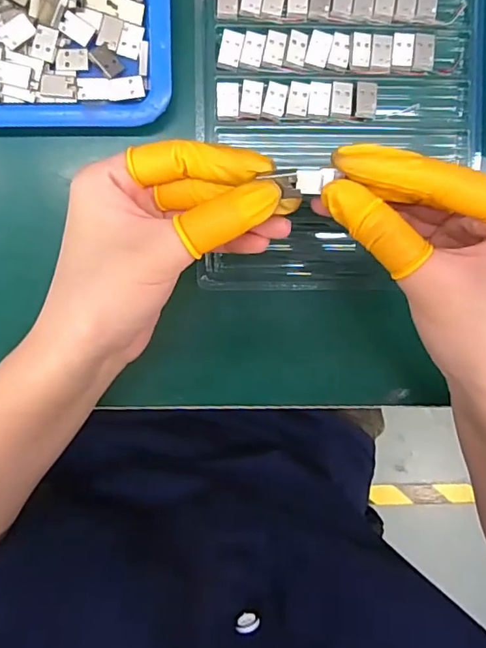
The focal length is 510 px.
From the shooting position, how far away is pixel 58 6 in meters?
0.252

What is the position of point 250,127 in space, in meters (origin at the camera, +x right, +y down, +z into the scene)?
(0.004, -0.113, 0.279)

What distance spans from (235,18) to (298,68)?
4.5 cm

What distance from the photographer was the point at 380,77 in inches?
10.78

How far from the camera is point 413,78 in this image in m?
0.275

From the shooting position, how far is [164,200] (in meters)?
0.231

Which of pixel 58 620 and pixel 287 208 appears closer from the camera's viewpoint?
pixel 287 208

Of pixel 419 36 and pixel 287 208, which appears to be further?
pixel 419 36

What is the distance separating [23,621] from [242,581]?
0.099 metres

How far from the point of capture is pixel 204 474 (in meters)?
0.374

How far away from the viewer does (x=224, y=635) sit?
0.797 feet

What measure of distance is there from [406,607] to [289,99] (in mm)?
278

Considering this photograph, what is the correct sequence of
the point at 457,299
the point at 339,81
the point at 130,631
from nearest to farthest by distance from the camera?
1. the point at 457,299
2. the point at 130,631
3. the point at 339,81

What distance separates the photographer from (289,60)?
26.8cm

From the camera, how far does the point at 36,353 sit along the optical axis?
223 millimetres

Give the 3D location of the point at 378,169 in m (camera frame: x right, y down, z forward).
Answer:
(0.053, -0.061, 0.194)

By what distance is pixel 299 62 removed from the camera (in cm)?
26.9

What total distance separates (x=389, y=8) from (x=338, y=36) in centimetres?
3.4

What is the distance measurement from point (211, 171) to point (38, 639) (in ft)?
0.693

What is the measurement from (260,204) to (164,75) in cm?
10.6

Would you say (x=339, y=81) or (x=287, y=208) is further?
(x=339, y=81)

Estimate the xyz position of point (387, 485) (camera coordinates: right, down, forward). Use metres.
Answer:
(0.307, 0.333, 1.153)

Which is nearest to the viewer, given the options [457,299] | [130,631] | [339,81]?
[457,299]
